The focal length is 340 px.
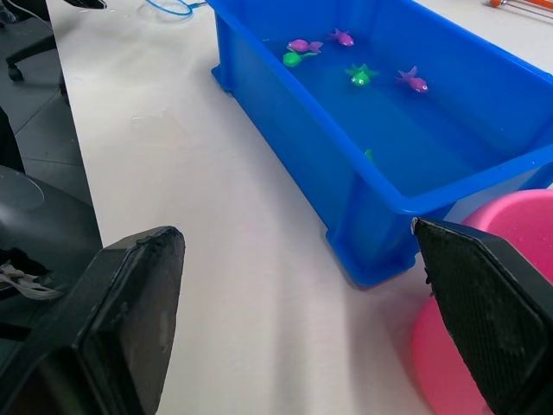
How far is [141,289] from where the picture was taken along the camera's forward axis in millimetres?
63

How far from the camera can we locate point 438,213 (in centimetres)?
16.7

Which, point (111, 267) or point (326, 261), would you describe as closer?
point (111, 267)

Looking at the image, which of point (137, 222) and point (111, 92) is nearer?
point (137, 222)

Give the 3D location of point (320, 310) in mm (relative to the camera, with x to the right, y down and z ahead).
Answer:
(27, 67, 214)

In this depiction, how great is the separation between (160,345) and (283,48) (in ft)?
1.150

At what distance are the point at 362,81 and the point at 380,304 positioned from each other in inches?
8.91

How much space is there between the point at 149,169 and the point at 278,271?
14.2 cm

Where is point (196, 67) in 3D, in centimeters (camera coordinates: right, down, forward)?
(-9.3, -16.0, 39.0)

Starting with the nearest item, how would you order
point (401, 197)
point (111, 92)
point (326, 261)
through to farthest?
1. point (401, 197)
2. point (326, 261)
3. point (111, 92)

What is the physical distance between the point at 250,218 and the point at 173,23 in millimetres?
349

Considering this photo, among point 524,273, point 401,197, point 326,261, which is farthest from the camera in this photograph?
point 326,261

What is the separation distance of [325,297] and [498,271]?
0.533ft

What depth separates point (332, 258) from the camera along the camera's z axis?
0.776 ft

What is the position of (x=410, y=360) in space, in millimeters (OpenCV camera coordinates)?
(78, 91, 196)

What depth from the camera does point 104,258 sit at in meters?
0.068

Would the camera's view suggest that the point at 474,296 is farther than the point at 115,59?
No

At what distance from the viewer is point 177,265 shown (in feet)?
0.295

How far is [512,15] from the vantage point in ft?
1.793

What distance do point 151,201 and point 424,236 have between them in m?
0.217

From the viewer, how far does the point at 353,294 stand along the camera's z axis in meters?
0.221

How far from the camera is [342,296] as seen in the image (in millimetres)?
220

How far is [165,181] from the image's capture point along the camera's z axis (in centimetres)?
27.6
